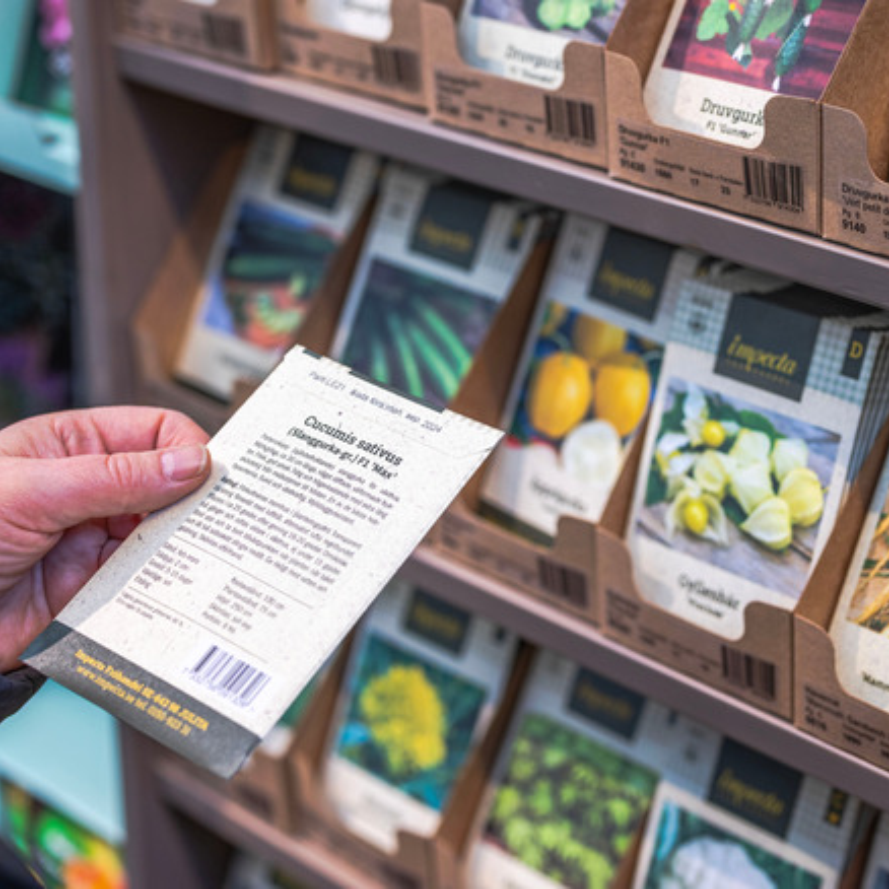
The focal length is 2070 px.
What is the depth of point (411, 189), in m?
0.950
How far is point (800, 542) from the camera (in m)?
0.796
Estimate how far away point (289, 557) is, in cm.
70.7
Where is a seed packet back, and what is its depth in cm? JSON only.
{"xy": [260, 559], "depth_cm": 71.2}
